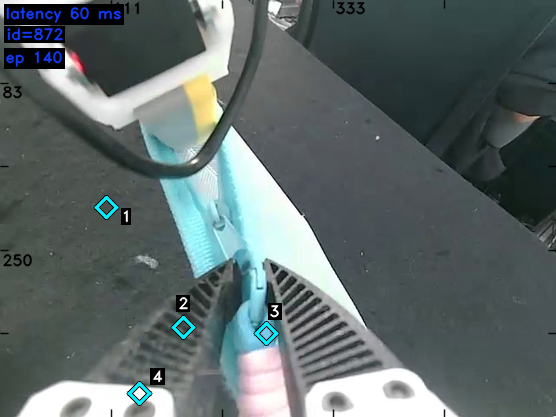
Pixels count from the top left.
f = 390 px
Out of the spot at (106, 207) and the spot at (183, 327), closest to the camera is the spot at (183, 327).
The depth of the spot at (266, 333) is 4.8 in.
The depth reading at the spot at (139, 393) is 3.0 in.
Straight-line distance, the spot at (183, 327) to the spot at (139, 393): 0.9 in.
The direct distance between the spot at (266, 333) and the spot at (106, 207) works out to 8.6 in.
